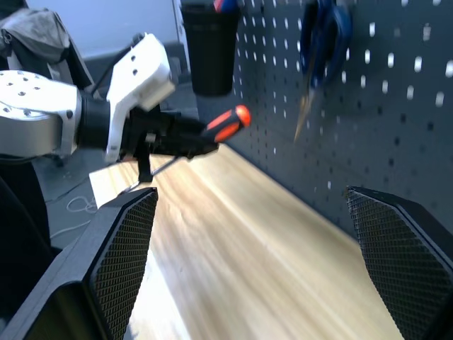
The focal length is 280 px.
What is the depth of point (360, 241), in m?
0.097
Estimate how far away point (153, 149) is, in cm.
28.9
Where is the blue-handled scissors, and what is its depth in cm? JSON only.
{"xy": [326, 35], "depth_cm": 27.7}
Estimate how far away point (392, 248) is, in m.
0.077
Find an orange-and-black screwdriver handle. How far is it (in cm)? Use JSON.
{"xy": [235, 120], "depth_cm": 29.9}
